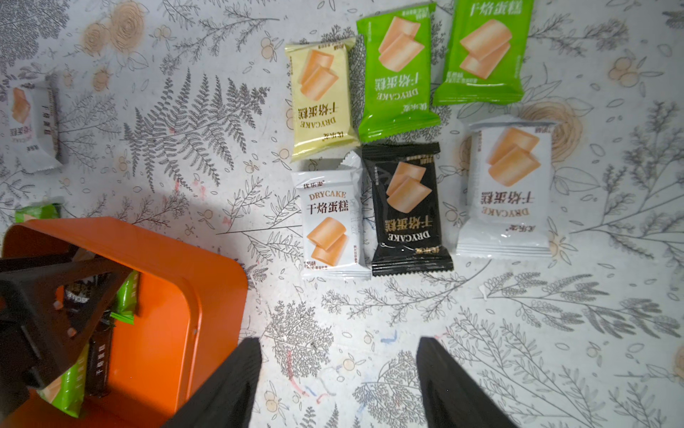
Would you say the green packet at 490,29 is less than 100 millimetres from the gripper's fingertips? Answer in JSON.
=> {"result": false}
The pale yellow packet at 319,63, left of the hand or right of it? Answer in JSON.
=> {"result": "left"}
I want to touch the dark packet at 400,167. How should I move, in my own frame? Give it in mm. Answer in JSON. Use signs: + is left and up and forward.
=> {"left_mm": -41, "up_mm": 41, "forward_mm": 99}
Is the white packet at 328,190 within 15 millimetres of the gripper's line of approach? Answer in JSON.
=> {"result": false}
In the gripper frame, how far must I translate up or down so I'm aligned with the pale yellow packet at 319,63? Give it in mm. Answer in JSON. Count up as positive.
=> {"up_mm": 101}
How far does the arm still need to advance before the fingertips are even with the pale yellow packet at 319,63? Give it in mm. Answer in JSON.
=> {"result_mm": 138}
